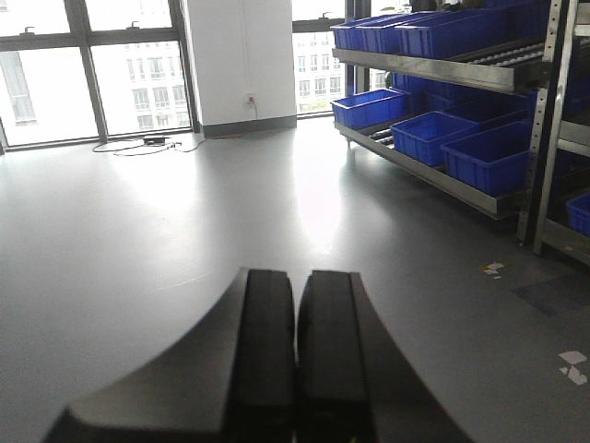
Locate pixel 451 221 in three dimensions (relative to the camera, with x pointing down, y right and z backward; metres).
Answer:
(0.093, 0.806, -2.218)

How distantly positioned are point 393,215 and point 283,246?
0.623m

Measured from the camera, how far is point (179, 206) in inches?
100.39

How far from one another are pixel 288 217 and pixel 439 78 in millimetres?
978

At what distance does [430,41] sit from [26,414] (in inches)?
83.53

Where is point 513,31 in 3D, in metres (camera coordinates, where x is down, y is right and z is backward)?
(-0.832, 1.116, -2.252)

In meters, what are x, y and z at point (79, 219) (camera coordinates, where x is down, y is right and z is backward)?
(0.094, -1.100, -2.462)

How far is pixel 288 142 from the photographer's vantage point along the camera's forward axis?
366.3 cm

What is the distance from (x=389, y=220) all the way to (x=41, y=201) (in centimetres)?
201.6

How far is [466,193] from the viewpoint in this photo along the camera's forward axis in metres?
2.044

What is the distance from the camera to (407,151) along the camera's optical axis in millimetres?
2470

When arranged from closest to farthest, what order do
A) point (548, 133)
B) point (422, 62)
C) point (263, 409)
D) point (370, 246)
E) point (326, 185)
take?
point (263, 409)
point (548, 133)
point (370, 246)
point (422, 62)
point (326, 185)

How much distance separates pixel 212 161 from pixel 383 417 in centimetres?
329.6

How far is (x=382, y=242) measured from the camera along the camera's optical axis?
6.728 feet

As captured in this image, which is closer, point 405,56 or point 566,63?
point 566,63

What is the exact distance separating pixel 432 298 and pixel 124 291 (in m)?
1.163

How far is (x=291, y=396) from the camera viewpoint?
3.16 inches

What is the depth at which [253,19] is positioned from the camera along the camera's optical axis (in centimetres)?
375.2

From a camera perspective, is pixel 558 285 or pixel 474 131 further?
pixel 474 131

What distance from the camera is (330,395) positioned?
0.252ft

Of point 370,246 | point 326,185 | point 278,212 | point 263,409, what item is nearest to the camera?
point 263,409

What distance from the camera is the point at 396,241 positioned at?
205.3cm

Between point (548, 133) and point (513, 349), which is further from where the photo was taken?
point (548, 133)
